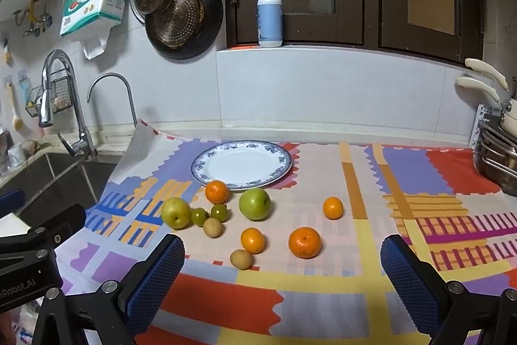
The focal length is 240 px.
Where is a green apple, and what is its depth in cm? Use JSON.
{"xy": [254, 203], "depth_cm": 34.5}
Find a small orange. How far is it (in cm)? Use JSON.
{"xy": [303, 241], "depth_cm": 28.5}
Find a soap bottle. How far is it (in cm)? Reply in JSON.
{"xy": [269, 5], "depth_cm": 46.4}
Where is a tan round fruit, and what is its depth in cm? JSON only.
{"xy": [241, 259], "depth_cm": 27.4}
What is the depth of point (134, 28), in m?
0.502
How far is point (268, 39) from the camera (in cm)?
51.1
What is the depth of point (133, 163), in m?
0.534
